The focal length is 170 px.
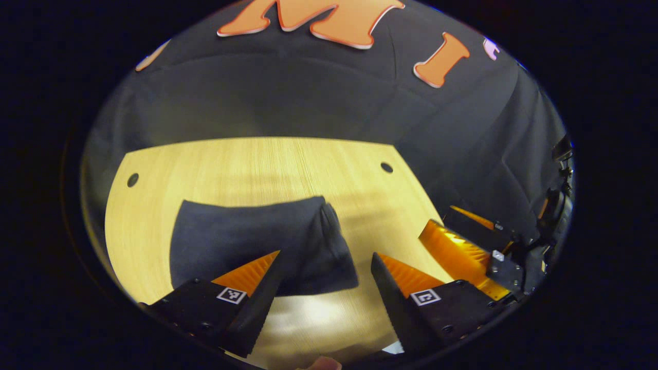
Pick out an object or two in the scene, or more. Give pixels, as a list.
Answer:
- wooden table (247,165)
- jeans (257,241)

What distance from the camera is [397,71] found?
9.28 inches
